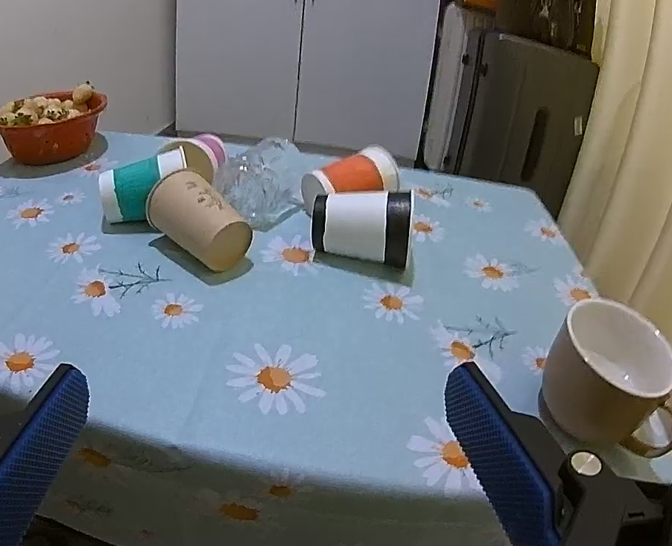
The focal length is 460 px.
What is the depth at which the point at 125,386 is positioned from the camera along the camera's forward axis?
272 millimetres

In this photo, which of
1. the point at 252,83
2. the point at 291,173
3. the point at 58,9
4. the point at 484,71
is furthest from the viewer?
the point at 252,83

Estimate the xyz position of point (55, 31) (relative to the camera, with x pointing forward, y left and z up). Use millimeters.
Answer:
(868, 696, 617)

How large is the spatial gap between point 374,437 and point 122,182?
0.330 m

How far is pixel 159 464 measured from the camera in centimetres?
25.3

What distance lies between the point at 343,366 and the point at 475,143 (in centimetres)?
111.5

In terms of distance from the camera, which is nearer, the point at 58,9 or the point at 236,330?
the point at 236,330

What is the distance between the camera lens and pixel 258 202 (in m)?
0.457

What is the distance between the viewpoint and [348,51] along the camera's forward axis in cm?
157.3

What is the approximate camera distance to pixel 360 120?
172.9cm

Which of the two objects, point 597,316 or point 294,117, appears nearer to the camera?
point 597,316

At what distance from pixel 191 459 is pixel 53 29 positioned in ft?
3.736

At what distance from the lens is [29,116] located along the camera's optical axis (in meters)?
0.464

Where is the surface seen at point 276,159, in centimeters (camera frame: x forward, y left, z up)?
(46.4, 6.1, 12.0)

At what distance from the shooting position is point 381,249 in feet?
1.339

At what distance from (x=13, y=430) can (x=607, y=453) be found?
34.6 centimetres

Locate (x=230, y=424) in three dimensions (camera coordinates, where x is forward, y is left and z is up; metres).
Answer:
(0.265, 0.063, -0.095)

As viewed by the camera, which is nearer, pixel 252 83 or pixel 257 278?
pixel 257 278

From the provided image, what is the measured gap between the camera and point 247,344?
0.326 metres

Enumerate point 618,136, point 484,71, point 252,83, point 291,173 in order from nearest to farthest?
point 291,173
point 618,136
point 484,71
point 252,83

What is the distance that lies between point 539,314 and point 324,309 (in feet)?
0.687

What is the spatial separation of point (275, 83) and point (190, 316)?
1.533 metres

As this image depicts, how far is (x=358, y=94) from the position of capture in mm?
1668
